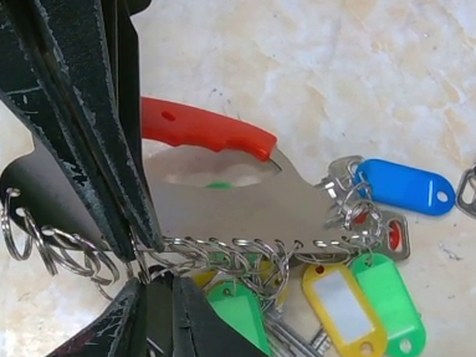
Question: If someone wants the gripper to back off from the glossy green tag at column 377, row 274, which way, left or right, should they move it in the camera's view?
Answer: left

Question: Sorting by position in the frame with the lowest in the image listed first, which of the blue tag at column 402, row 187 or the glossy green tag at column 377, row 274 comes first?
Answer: the glossy green tag

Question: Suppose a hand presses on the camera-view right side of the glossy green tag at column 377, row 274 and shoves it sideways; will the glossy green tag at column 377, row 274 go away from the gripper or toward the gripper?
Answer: toward the gripper

